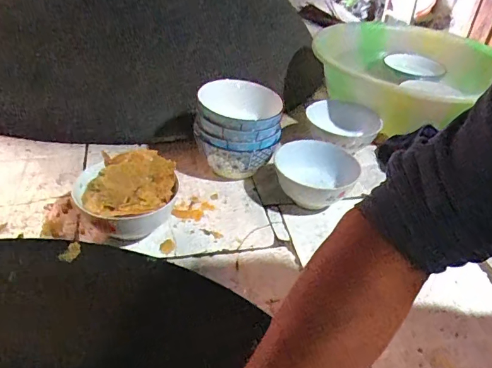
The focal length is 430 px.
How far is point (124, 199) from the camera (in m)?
0.515
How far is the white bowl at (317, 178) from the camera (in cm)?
63.6
